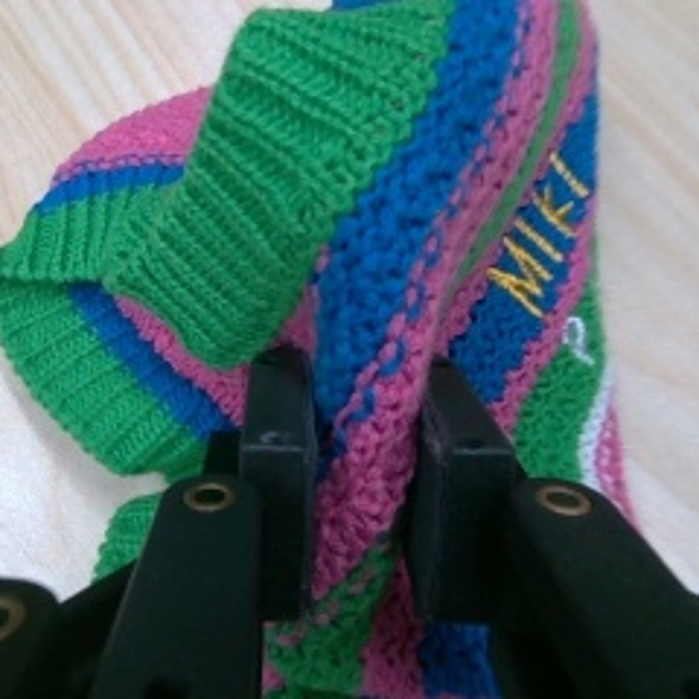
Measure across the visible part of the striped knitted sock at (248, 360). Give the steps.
Actual span ≈ 11.0 cm
Opposite edges: (25, 376), (600, 336)
Apparent span = √((600 - 25)² + (376 - 336)²) = 576 px
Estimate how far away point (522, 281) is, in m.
0.10
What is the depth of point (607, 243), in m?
0.15
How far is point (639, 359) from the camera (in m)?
0.14
